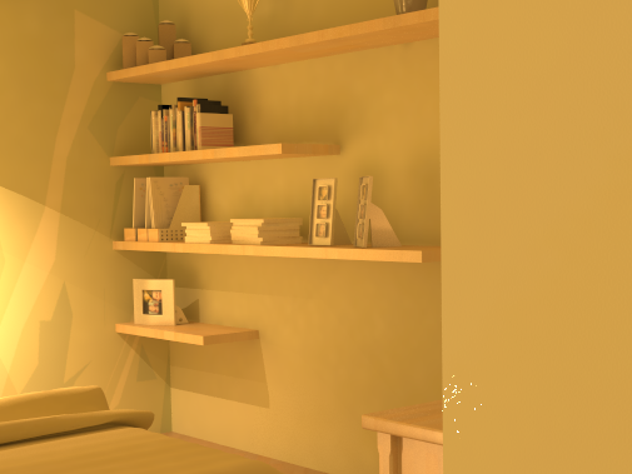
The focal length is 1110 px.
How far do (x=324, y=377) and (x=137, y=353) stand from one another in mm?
1219

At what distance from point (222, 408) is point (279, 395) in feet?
1.52

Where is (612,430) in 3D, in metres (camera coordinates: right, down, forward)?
(0.32, 0.21, 1.17)

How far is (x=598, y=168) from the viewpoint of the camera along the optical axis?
1.17m

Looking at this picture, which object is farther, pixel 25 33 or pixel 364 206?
pixel 25 33

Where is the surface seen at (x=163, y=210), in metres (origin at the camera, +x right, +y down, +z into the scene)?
(-0.71, -0.12, 5.18)

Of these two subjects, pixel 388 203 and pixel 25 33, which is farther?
pixel 25 33

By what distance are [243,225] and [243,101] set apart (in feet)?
2.15

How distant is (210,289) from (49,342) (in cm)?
78

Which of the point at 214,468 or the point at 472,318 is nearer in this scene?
the point at 472,318

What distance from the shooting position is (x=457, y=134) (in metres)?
1.32

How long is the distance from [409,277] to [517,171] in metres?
2.99

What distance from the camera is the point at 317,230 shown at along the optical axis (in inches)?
172

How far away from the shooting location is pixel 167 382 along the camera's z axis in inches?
219

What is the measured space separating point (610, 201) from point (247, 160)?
12.8ft

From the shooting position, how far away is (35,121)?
5.10 meters

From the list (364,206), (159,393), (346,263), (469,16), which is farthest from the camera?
(159,393)

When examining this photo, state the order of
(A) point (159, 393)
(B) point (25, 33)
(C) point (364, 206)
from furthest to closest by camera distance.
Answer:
(A) point (159, 393), (B) point (25, 33), (C) point (364, 206)

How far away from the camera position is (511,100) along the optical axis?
1.26 m

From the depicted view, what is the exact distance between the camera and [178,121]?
4972 mm

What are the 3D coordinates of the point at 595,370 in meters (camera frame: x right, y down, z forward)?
(0.30, 0.14, 1.18)

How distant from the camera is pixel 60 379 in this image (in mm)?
5185

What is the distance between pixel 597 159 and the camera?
117 cm
